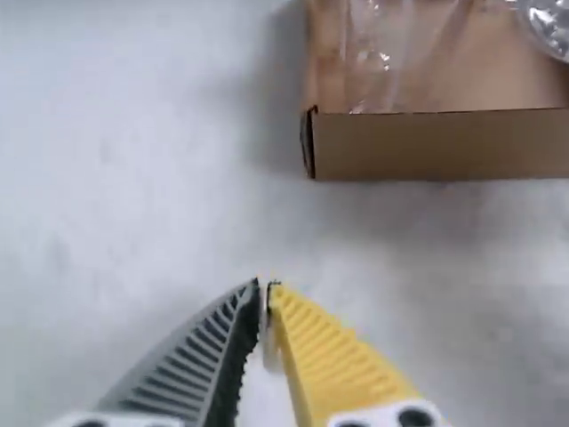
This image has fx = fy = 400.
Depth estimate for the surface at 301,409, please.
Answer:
8.6 centimetres or so.
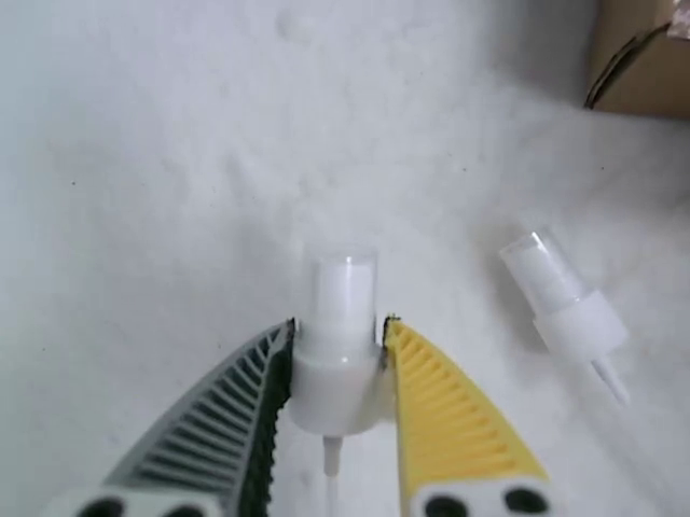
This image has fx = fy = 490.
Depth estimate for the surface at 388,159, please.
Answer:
18.2 centimetres or so.
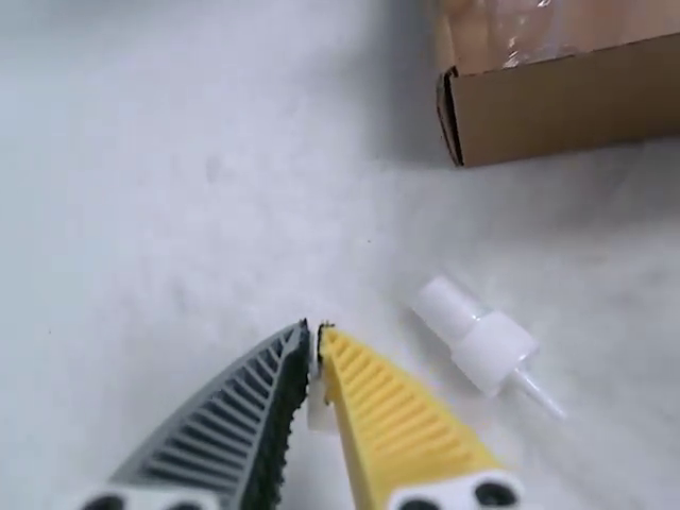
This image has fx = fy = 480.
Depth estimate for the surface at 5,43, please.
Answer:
35.9 centimetres or so.
